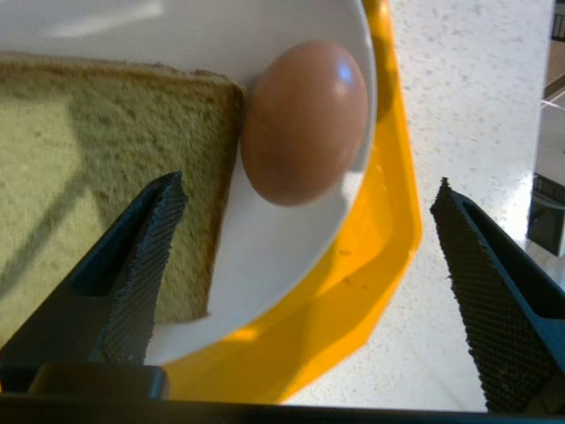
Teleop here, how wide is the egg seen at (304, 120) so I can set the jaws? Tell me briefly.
The estimated width of the egg seen at (304, 120) is 42 mm.

